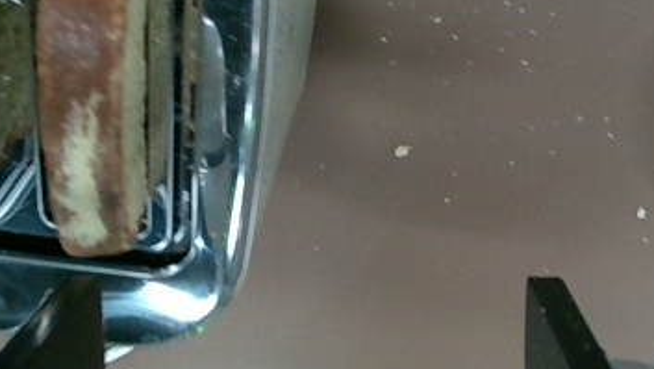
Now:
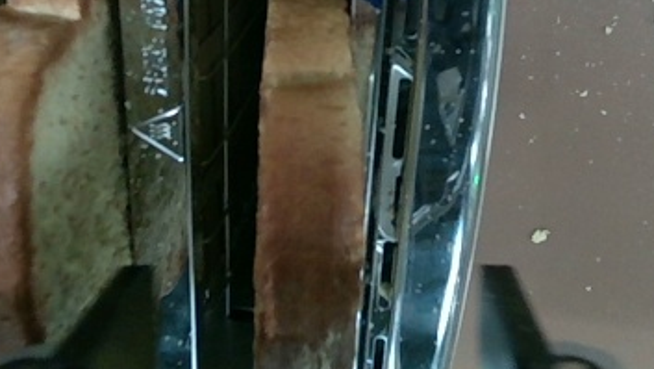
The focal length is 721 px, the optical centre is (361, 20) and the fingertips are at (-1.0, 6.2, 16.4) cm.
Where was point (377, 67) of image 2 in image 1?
out of view
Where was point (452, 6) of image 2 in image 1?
out of view
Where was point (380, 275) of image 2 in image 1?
[189, 113]
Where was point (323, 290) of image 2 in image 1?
[87, 60]
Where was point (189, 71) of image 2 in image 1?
out of view
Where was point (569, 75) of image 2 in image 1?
[424, 2]
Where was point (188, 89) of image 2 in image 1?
out of view
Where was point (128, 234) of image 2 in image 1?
out of view
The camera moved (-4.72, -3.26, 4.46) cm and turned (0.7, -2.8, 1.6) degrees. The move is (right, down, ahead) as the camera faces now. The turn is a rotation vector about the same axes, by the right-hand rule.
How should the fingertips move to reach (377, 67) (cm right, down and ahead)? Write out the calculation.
Match in image 1: out of view, so can't triangulate
Depth ≈ 15.5 cm
Right of the camera = (x - centre x) × depth / focal length = (377 - 361) × 15.5 / 721 = 0.3 cm
Down from the camera = (y - centre y) × depth / focal length = (67 - 20) × 15.5 / 721 = 1.0 cm
From the fingertips = (right, down, depth) - fingertips = (0.3, 1.0, 15.5) - (-1.0, 6.2, 16.4) = (1.3, -5.2, -0.9) cm
Would the fingertips close on that exact spot? no
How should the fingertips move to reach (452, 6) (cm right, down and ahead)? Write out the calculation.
Match in image 1: out of view, so can't triangulate
Depth ≈ 15.0 cm
Right of the camera = (x - centre x) × depth / focal length = (452 - 361) × 15.0 / 721 = 1.9 cm
Down from the camera = (y - centre y) × depth / focal length = (6 - 20) × 15.0 / 721 = -0.3 cm
From the fingertips = (right, down, depth) - fingertips = (1.9, -0.3, 15.0) - (-1.0, 6.2, 16.4) = (2.9, -6.5, -1.4) cm
Would the fingertips close on that exact spot? no
